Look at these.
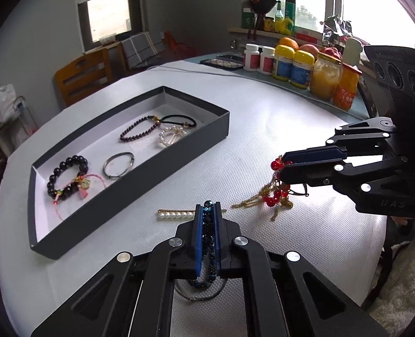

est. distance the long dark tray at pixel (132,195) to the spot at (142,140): 106 millimeters
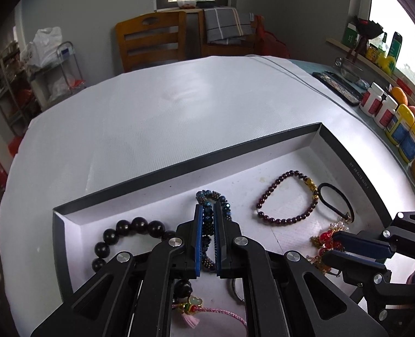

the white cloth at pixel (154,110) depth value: 234 millimeters
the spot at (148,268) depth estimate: 60 millimeters
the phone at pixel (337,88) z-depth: 326 millimeters
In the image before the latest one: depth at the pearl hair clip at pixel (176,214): 160 millimeters
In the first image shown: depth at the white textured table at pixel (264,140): 236 millimeters
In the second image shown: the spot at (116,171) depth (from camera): 170 millimeters
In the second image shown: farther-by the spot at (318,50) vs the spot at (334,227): 539 millimeters
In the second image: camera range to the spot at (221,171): 153 millimeters
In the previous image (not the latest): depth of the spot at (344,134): 122 millimeters
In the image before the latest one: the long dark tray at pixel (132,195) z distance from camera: 166 millimeters
